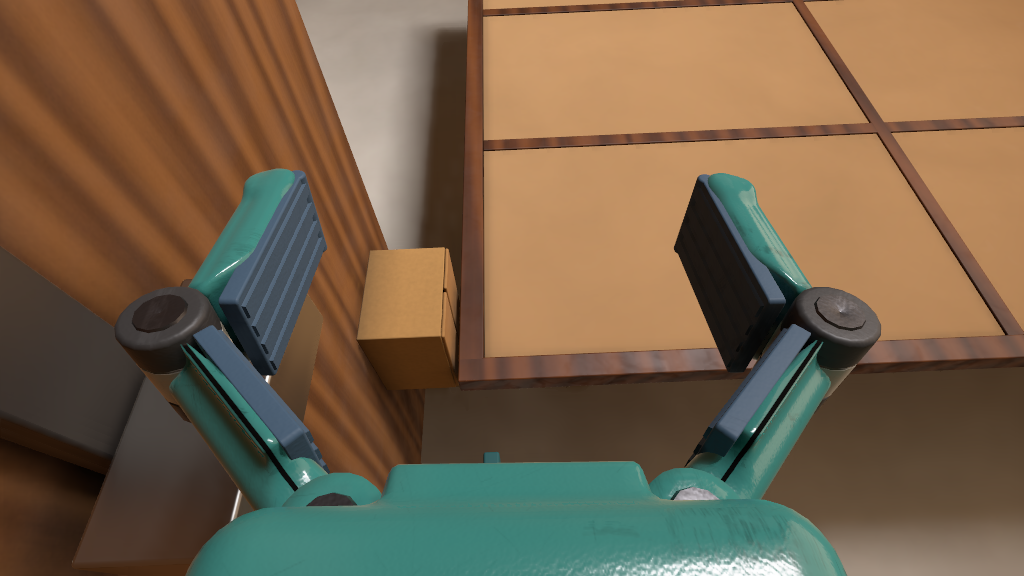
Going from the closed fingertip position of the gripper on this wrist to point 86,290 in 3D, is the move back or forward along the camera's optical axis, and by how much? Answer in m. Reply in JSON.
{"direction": "forward", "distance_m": 0.069}

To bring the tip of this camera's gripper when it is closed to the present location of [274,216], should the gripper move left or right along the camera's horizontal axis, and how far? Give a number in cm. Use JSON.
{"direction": "left", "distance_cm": 4.9}

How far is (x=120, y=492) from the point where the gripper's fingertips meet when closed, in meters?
0.171

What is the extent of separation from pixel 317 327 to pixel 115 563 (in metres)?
0.116

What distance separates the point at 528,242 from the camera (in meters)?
0.714

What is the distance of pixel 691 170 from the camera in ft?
2.567

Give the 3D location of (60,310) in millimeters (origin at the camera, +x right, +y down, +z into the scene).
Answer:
(-152, 8, 171)

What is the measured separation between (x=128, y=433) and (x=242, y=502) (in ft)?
0.181

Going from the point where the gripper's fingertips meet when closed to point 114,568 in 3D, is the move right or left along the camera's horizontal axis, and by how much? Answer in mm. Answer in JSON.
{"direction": "left", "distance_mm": 131}

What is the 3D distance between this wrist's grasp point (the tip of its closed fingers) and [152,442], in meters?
0.162

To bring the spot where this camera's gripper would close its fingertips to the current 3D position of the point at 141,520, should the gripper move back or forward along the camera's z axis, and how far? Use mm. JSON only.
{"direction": "forward", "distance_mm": 40}

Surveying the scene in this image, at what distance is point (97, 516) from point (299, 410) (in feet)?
0.246

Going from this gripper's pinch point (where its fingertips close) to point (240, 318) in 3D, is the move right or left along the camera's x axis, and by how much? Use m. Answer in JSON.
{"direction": "left", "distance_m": 0.049}

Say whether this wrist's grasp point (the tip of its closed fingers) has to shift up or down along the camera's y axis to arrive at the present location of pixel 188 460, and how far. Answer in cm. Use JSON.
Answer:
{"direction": "down", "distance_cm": 8.3}

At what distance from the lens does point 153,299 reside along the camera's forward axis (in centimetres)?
9.1

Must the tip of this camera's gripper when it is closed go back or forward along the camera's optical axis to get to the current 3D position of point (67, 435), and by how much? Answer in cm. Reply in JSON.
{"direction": "forward", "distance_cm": 3.7}

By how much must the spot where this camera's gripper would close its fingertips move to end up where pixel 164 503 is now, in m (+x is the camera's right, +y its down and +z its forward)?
(-0.119, 0.096, 0.043)

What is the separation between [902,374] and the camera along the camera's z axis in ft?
3.724

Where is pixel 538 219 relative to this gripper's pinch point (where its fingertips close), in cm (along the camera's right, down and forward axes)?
(4.0, -7.8, 60.2)

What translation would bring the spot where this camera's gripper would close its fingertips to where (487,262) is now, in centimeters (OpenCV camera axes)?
(-3.1, -1.4, 56.2)
